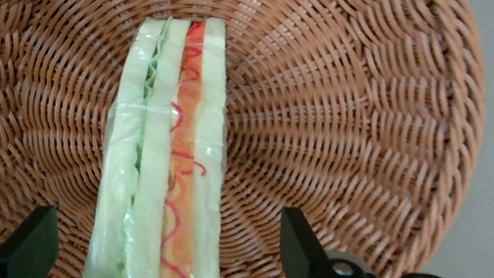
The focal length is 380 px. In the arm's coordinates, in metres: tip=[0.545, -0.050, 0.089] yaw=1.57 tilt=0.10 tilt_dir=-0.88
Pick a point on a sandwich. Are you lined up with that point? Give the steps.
Sandwich: pixel (168, 174)
Spot straight below the gripper: (172, 212)
Offset right in the picture ≈ -0.001 m
Offset up in the picture ≈ 0.021 m
Picture right, in the arm's axes = (cos(yaw), sin(yaw)) = (cos(1.57), sin(1.57)) = (0.001, 1.000)
Picture up, in the arm's axes = (-sin(yaw), cos(yaw)) = (-1.000, 0.001)
Move = offset right * picture right + offset up * picture up = -0.001 * (0.001, 1.000) + 0.021 * (-1.000, 0.001) = (-0.021, -0.001) m
New position = tip + move = (0.545, -0.050) + (-0.021, -0.001) = (0.524, -0.051) m
Distance to move = sqrt((-0.021)^2 + (-0.001)^2) = 0.021 m
Lined up (within 0.02 m)? 0.021 >= 0.02, so no
